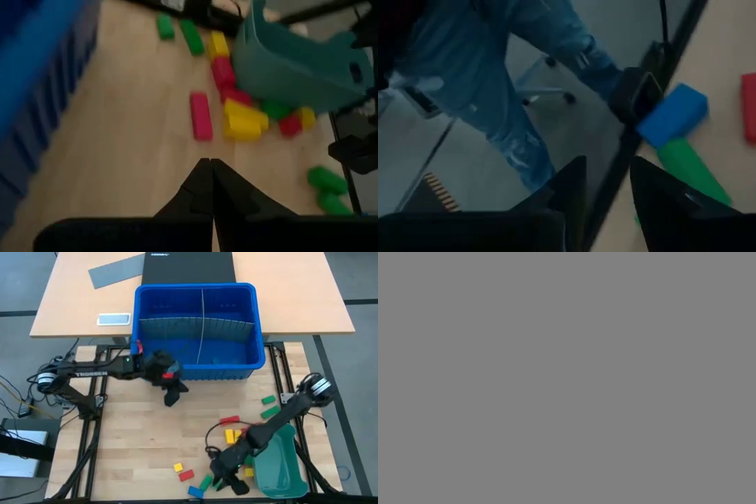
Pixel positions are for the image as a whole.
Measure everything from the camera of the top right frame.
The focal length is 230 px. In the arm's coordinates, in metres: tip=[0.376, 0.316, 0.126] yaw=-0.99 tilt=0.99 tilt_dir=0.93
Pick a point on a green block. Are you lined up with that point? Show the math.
Green block: at (694, 171)
Going straight down, the gripper lands at: (661, 209)
Error right in the image: about 0.033 m
Error up in the image: about 0.020 m
Image right, in the arm's axes = (cos(yaw), sin(yaw)) = (cos(-0.99), sin(-0.99)) = (0.549, -0.836)
Image up, in the arm's axes = (-sin(yaw), cos(yaw)) = (0.836, 0.549)
Move = error right * image right + error up * image up = 0.033 * (0.549, -0.836) + 0.020 * (0.836, 0.549) = (0.035, -0.017) m
New position = tip + move = (0.376, 0.316) + (0.035, -0.017) = (0.411, 0.299) m
Distance to move = sqrt(0.035^2 + (-0.017)^2) = 0.039 m
Lined up (within 0.02 m)? 0.039 >= 0.02, so no
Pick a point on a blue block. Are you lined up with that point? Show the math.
Blue block: at (673, 115)
Going straight down, the gripper lands at: (661, 209)
Error right in the image: about 0.029 m
Error up in the image: about 0.071 m
Image right, in the arm's axes = (cos(yaw), sin(yaw)) = (cos(-0.99), sin(-0.99)) = (0.549, -0.836)
Image up, in the arm's axes = (-sin(yaw), cos(yaw)) = (0.836, 0.549)
Move = error right * image right + error up * image up = 0.029 * (0.549, -0.836) + 0.071 * (0.836, 0.549) = (0.075, 0.015) m
New position = tip + move = (0.376, 0.316) + (0.075, 0.015) = (0.451, 0.331) m
Distance to move = sqrt(0.075^2 + 0.015^2) = 0.076 m
Lined up (within 0.02 m)? 0.076 >= 0.02, so no
